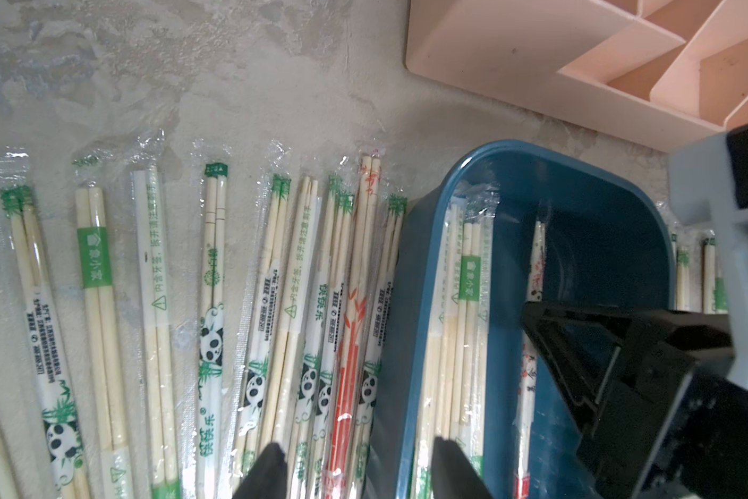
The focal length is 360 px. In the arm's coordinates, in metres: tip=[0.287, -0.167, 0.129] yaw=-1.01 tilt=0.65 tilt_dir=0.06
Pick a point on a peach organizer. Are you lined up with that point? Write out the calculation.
Peach organizer: pixel (660, 48)
Spot straight below the gripper: (297, 374)
Offset right in the image ≈ 0.213 m
Offset up in the image ≈ 0.185 m
Image right, in the arm's axes = (cos(yaw), sin(yaw)) = (cos(-1.01), sin(-1.01)) = (0.532, -0.847)
Image up, in the arm's axes = (-sin(yaw), cos(yaw)) = (0.847, 0.532)
Move = offset right × image right + offset up × image up = 0.213 × (0.532, -0.847) + 0.185 × (0.847, 0.532) = (0.270, -0.082) m
Target = tip + move = (0.287, -0.167) + (0.270, -0.082) = (0.557, -0.249) m
Length of the move = √(0.270² + (-0.082)²) = 0.282 m
Lined up (within 0.02 m)? 0.282 ≥ 0.02, so no
